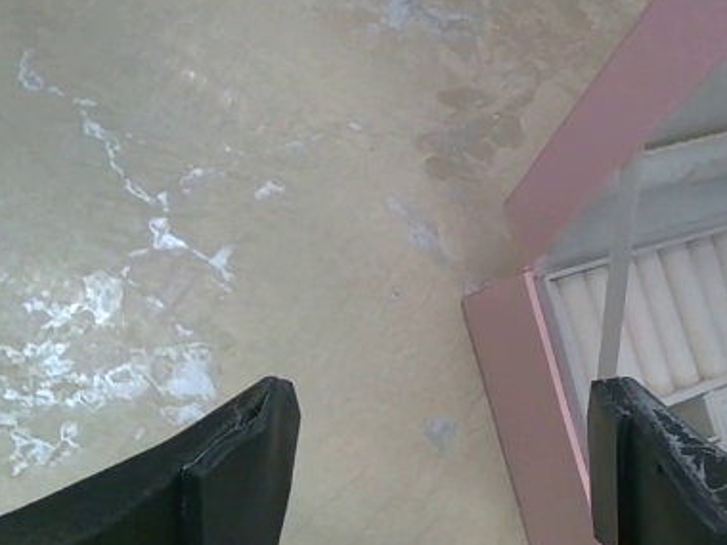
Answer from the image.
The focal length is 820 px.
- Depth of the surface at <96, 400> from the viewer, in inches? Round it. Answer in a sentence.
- The distance between the lens and the surface at <96, 400> is 14 inches.
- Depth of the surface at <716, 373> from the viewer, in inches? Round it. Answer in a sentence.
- The distance between the lens and the surface at <716, 373> is 13 inches.
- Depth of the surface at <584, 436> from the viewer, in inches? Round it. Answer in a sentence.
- The distance between the lens and the surface at <584, 436> is 12 inches.
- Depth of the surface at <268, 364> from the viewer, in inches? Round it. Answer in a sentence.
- The distance between the lens and the surface at <268, 364> is 14 inches.
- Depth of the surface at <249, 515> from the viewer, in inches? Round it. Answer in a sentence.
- The distance between the lens and the surface at <249, 515> is 5 inches.
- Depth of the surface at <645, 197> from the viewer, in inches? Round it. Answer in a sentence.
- The distance between the lens and the surface at <645, 197> is 13 inches.
